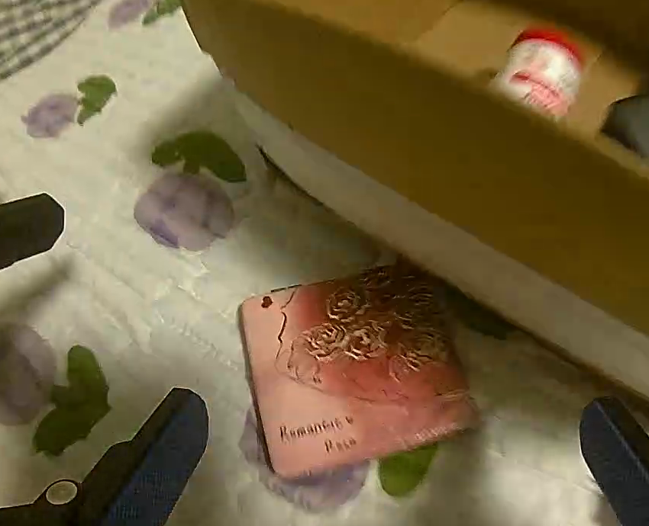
Prompt: Please compare point (x=124, y=399) and point (x=30, y=101) and say which is nearer to the camera.
Response: Point (x=124, y=399)

Prompt: what is distance of point (x=141, y=510) to the camera
Response: 7.7 centimetres

Prompt: Is it the case that point (x=85, y=307) lies farther from the camera than point (x=205, y=68)? True or false?
Response: False

Prompt: Which is nearer to us in this shot, point (x=226, y=110) or point (x=564, y=465)?
Response: Point (x=564, y=465)

